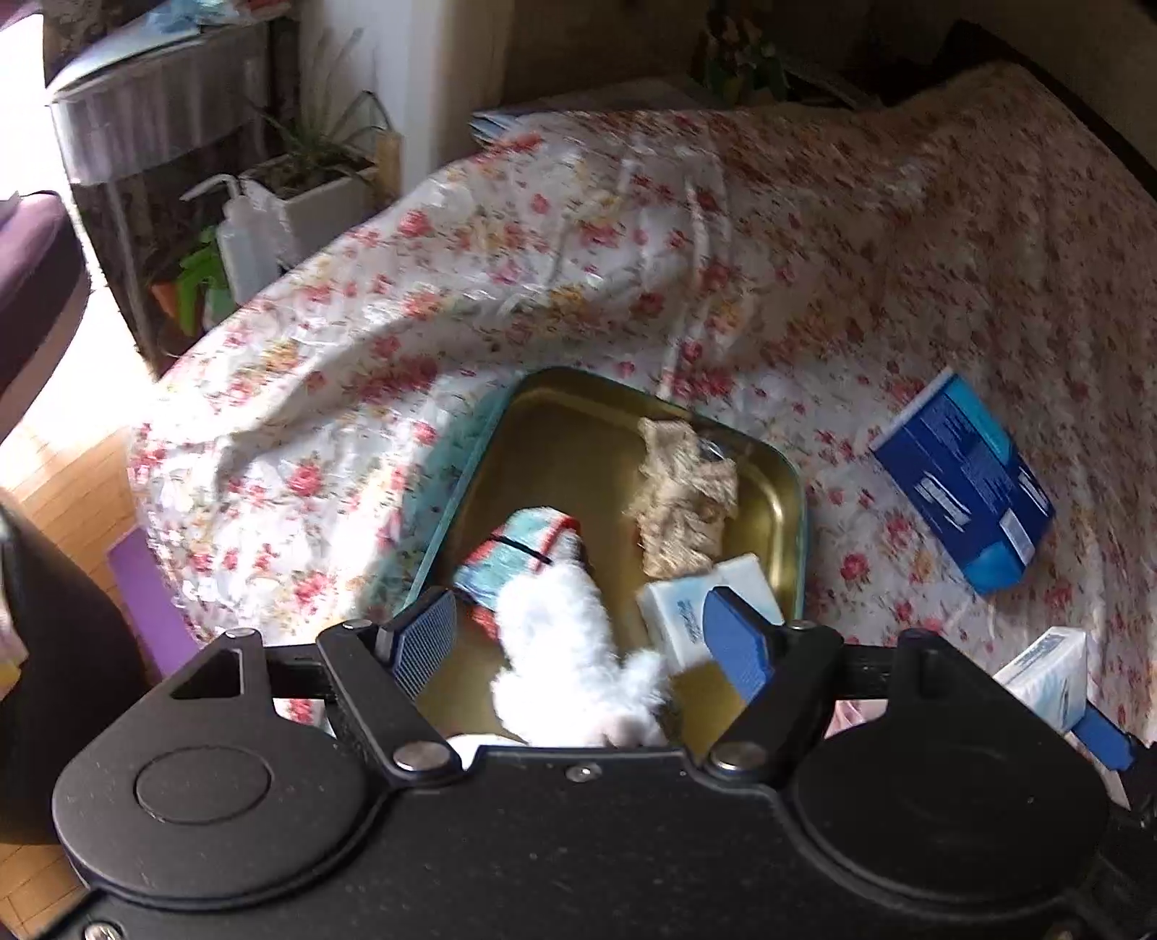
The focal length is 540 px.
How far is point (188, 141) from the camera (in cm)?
39.5
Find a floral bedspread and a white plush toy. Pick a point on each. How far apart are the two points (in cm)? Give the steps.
Floral bedspread: at (777, 272), depth: about 35.7 cm
White plush toy: at (564, 690), depth: about 19.1 cm
Difference in the image plane: about 27.0 cm
Depth difference = 35.7 - 19.1 = 16.6 cm
Distance = sqrt(difference in the image plane^2 + depth difference^2) = sqrt(27.0^2 + 16.6^2) = 31.7 cm
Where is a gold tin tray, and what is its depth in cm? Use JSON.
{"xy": [564, 445], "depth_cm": 32.3}
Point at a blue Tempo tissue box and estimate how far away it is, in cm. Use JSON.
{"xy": [949, 455], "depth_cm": 30.8}
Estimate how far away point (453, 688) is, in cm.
24.2
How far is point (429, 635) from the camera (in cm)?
11.6
